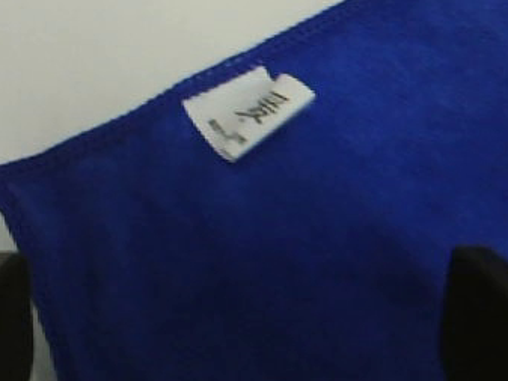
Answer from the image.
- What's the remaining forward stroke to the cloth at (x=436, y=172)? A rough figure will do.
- Roughly 8 cm ahead of the tips.
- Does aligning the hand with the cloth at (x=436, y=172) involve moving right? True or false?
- True
